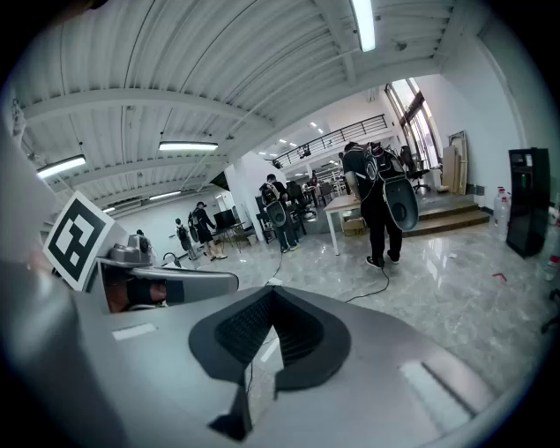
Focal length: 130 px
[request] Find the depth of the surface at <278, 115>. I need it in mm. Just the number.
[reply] 2554
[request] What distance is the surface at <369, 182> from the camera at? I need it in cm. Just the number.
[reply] 111
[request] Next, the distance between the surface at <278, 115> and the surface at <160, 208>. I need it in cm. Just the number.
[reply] 557
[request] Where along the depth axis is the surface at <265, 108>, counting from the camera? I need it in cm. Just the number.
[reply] 220
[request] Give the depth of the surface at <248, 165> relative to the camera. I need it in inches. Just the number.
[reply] 164
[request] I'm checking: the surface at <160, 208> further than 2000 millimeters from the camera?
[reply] yes
